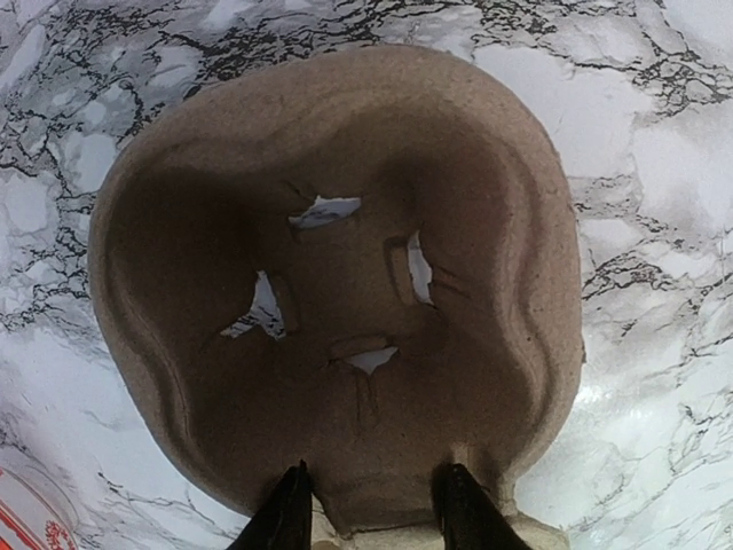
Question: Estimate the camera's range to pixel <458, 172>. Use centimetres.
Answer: It's about 7.6 centimetres away.

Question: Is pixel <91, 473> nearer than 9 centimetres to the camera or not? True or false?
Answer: false

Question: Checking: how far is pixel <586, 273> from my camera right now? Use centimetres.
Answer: Roughly 11.2 centimetres.

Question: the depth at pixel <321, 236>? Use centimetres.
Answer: 10.7 centimetres from the camera.

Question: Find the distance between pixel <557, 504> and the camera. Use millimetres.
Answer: Somewhere near 135 millimetres.

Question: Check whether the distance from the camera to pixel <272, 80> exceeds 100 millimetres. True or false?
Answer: false

